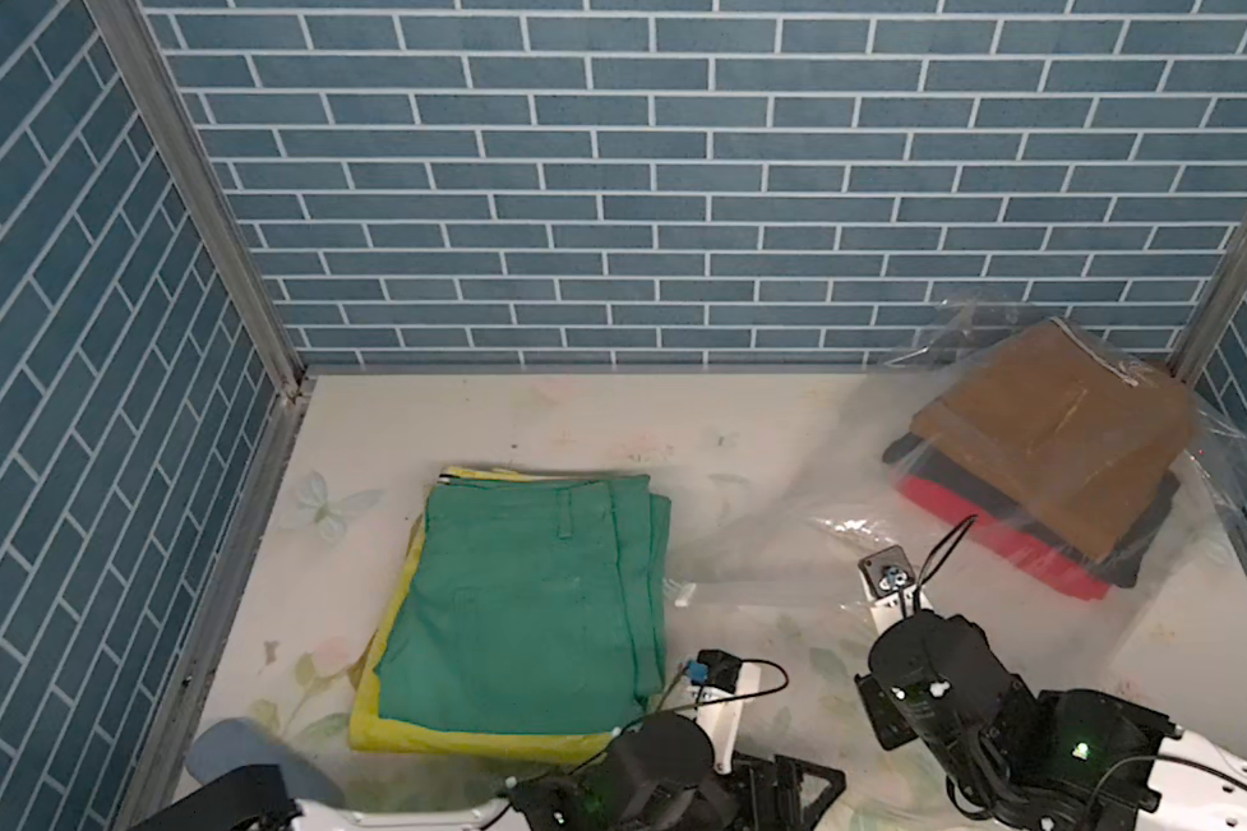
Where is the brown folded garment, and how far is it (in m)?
(1051, 420), 1.076 m
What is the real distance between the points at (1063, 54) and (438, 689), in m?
0.859
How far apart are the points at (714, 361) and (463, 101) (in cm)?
46.1
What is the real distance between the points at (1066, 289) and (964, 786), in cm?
77.3
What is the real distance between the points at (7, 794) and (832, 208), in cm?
96.3
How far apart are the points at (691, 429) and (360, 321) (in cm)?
45.1
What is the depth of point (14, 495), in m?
0.773
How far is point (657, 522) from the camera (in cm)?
96.2
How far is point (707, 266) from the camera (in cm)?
114.4
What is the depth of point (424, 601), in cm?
90.9
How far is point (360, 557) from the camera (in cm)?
105.4
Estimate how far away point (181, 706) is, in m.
0.978
